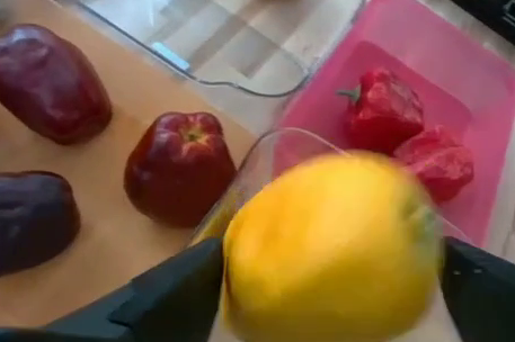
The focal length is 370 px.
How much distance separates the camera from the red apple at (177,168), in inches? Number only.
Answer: 9
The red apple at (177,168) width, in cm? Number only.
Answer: 6
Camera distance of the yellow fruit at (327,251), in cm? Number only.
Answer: 9
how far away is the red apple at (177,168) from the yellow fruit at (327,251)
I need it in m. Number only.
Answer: 0.16
